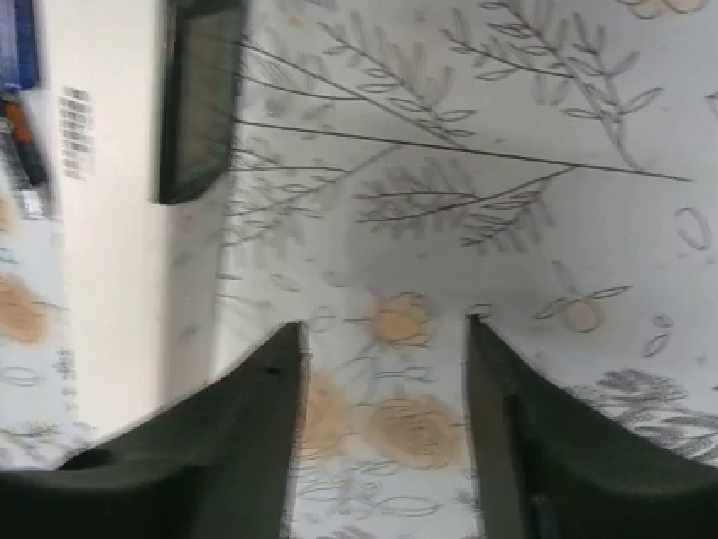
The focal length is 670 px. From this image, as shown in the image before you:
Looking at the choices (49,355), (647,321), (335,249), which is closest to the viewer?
(647,321)

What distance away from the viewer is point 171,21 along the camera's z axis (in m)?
0.131

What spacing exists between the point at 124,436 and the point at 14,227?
6.06 inches

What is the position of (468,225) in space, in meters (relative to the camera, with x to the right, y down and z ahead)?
(0.027, -0.011, 0.160)

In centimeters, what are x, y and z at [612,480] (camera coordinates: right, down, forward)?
(2.4, 2.0, 6.3)

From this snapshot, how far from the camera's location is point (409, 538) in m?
0.220

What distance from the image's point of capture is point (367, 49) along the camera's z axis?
0.486 feet

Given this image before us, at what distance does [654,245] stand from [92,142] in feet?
0.427

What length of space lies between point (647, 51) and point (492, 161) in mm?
40

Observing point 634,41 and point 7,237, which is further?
point 7,237

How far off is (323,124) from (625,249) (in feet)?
0.252

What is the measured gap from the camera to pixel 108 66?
141mm

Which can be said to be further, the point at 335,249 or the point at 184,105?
the point at 335,249

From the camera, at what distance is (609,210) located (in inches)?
5.74

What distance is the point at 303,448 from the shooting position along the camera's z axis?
0.711 feet

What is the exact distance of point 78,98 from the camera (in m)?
0.149

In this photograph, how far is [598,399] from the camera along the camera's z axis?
170mm

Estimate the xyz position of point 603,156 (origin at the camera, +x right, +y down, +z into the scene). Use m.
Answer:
(0.053, -0.025, 0.141)

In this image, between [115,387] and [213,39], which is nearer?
[213,39]

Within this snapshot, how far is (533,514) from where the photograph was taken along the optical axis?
0.265 ft

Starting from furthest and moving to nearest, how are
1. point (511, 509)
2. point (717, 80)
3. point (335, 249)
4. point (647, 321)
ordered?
1. point (335, 249)
2. point (647, 321)
3. point (717, 80)
4. point (511, 509)

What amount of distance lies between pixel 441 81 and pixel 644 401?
0.310 feet

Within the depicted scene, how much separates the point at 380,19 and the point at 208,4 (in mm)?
37
